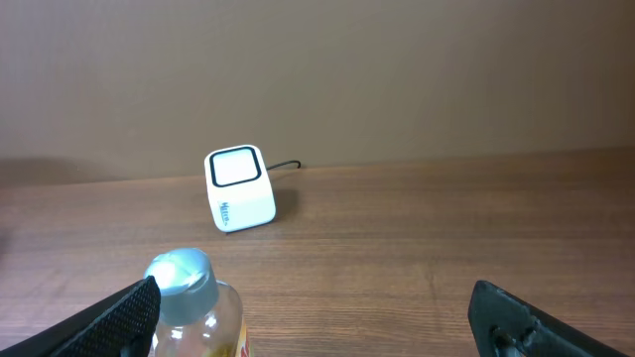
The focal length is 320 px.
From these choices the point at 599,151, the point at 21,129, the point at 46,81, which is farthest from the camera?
the point at 21,129

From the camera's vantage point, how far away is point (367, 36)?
52.6 cm

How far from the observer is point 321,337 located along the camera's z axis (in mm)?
294

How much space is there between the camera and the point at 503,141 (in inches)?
23.03

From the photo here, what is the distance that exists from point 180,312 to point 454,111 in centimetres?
55.4

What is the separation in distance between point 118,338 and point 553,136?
2.279ft

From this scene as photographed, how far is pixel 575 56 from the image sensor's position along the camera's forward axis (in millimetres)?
508

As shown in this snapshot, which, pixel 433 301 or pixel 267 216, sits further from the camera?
pixel 267 216

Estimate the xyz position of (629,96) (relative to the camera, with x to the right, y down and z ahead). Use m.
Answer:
(0.522, -0.134, 0.529)

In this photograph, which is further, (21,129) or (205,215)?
(21,129)

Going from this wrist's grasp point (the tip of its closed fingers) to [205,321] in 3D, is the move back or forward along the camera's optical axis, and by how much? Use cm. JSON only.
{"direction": "forward", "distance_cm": 6.1}

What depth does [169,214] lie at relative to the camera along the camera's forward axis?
53.8cm

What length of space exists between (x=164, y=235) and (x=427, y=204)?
0.395m

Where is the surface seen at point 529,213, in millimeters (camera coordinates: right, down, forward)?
(287, 48, 426)

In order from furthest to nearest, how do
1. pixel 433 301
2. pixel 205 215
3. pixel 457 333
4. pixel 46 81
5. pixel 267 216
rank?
pixel 46 81
pixel 205 215
pixel 267 216
pixel 433 301
pixel 457 333

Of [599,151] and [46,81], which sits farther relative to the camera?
[46,81]

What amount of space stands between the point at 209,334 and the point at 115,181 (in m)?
0.666

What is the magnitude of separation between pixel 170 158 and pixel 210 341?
0.584 m

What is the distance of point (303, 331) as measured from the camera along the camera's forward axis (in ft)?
0.989

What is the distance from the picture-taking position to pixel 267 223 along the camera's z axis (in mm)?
479

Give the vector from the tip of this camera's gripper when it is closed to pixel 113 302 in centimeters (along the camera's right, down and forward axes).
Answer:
(-4.7, -0.5, -1.9)

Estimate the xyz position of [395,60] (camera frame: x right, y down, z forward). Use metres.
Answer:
(0.136, -0.196, 0.540)

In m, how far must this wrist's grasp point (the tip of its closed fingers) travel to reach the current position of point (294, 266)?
0.302

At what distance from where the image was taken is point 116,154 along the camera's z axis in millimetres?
682

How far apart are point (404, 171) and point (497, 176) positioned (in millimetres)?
150

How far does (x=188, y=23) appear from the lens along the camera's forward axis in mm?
546

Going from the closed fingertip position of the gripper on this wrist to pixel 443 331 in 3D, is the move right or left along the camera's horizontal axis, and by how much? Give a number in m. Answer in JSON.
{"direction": "right", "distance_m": 0.115}
